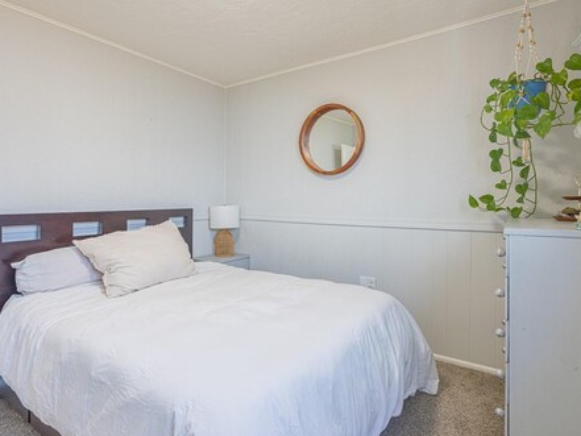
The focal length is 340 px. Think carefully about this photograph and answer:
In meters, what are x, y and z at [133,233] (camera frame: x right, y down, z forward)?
(-1.11, 0.10, 2.41)

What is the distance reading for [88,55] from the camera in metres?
2.51

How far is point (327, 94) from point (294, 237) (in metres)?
1.37

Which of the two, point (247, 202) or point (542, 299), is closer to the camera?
point (542, 299)

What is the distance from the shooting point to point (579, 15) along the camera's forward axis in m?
2.08

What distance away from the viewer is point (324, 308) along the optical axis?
69.8 inches

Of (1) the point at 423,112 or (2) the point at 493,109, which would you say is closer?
(2) the point at 493,109

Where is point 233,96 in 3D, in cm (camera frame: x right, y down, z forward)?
(-63, -134, 368)

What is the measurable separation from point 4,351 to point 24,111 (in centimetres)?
150

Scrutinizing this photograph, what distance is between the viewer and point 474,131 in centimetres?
243

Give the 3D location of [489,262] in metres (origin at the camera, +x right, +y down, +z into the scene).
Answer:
(1.35, 0.30, 2.43)

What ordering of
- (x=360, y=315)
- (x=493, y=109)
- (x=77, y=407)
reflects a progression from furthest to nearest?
1. (x=493, y=109)
2. (x=360, y=315)
3. (x=77, y=407)

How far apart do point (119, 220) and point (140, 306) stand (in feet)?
3.73

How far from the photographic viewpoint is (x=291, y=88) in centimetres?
327

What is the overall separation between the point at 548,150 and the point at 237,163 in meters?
2.65

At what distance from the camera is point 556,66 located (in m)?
2.19

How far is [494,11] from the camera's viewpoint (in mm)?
2248

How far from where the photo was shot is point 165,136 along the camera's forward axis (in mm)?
3112

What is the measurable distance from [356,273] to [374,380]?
1473 millimetres

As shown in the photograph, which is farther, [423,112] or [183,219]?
[183,219]

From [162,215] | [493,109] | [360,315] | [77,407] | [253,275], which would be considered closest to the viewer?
[77,407]

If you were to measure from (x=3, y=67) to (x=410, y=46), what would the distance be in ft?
9.36

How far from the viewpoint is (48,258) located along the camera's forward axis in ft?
6.86
